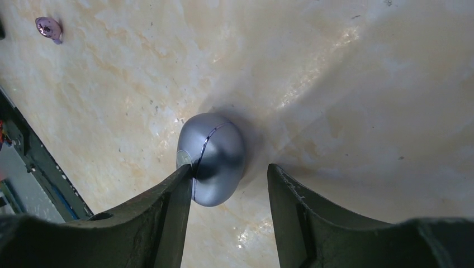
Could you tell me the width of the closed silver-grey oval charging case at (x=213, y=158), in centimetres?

~5 centimetres.

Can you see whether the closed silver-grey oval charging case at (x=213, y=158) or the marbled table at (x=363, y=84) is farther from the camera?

The closed silver-grey oval charging case.

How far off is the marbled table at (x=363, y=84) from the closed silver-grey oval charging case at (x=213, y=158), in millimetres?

~87 millimetres.

